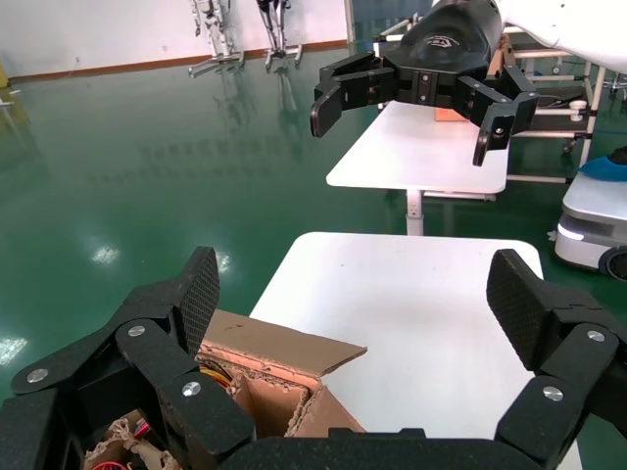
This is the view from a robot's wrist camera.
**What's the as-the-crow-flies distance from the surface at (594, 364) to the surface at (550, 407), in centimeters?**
2.1

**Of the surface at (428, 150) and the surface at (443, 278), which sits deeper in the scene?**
surface at (428, 150)

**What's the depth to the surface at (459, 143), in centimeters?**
150.4

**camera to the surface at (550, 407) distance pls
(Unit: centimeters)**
7.9

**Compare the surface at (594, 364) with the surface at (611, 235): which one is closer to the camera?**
surface at (594, 364)

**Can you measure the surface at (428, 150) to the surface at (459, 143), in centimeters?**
12.0

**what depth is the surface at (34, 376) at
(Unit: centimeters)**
9.4

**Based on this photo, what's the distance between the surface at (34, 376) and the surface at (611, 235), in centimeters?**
183.8

